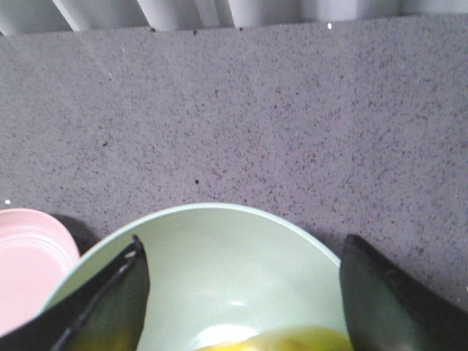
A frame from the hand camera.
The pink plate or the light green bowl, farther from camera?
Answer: The pink plate
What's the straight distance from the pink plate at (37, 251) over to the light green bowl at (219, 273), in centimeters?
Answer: 19.2 centimetres
